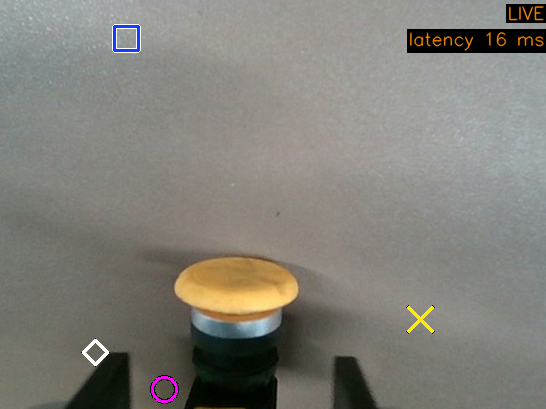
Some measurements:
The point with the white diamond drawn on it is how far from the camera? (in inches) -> 7.0 inches
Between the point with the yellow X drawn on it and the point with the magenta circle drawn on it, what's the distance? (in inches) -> 3.9 inches
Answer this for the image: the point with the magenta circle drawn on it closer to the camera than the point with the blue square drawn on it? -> no
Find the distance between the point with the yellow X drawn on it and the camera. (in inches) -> 6.7 inches
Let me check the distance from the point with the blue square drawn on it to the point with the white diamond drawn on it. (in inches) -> 4.5 inches
